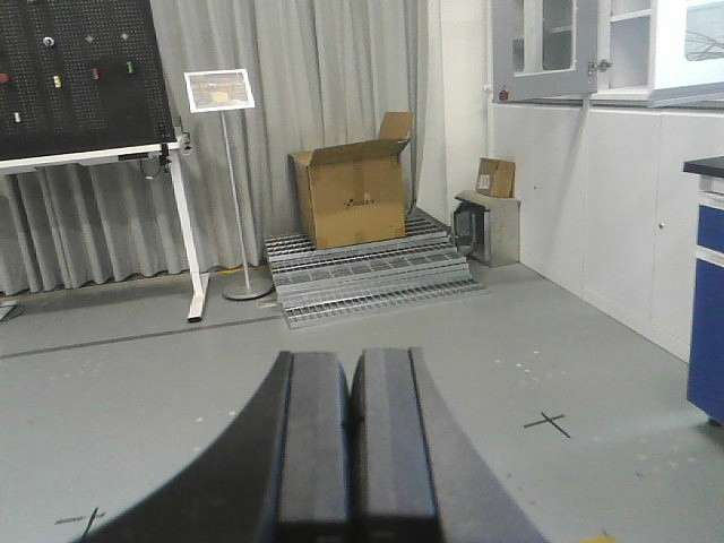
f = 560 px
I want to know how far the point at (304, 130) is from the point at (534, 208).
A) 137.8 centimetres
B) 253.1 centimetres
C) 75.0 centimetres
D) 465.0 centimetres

A

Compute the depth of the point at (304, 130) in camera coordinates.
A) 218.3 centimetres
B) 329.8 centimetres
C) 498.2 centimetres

B

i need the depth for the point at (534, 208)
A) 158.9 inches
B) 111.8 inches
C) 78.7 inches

B

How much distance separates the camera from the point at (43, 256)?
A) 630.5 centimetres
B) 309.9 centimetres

B

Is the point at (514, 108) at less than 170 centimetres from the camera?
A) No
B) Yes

A

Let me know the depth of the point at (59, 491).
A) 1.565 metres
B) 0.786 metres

A

